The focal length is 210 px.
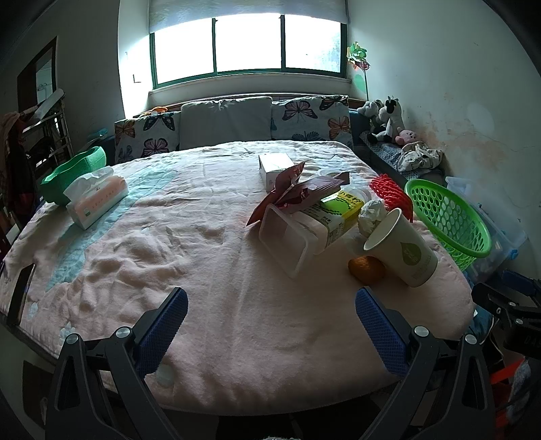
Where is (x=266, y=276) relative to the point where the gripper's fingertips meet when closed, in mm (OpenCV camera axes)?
(-3, 21, 115)

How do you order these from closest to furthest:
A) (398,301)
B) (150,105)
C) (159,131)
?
(398,301) → (159,131) → (150,105)

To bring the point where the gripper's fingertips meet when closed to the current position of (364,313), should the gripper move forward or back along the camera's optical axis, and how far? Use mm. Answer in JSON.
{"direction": "back", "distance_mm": 33}

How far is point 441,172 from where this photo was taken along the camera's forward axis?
0.868m

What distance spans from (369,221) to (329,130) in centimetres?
116.0

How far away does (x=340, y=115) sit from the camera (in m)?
1.185

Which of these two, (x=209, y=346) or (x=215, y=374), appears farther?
(x=209, y=346)

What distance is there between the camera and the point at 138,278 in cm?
23.6

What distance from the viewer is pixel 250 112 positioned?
1.124 m

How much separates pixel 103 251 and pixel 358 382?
0.408 m

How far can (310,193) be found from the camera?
0.230 metres

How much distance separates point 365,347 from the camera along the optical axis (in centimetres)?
16.9

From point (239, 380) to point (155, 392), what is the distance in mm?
88

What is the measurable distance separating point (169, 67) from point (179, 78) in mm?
196

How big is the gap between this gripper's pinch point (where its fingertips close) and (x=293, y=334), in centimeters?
9.2

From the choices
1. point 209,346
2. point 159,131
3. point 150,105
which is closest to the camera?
point 209,346

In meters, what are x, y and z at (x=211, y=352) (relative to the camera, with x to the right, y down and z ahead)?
(-0.056, 0.118, 0.171)

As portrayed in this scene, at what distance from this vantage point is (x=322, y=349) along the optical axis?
6.83 inches

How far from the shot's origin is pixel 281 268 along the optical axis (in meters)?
0.254

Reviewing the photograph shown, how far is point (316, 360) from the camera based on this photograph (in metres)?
0.165

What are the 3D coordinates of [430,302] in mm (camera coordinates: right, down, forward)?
(206, 93, 197)

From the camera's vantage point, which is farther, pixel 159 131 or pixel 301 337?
pixel 159 131

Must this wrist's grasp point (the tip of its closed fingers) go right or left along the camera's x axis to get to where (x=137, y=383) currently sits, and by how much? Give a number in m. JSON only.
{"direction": "left", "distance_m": 0.039}

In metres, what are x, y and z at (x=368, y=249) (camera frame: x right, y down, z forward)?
(0.114, 0.023, 0.220)

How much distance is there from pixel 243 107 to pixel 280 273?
46.88 inches

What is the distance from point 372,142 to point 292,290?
142.7cm

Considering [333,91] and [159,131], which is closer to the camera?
[159,131]
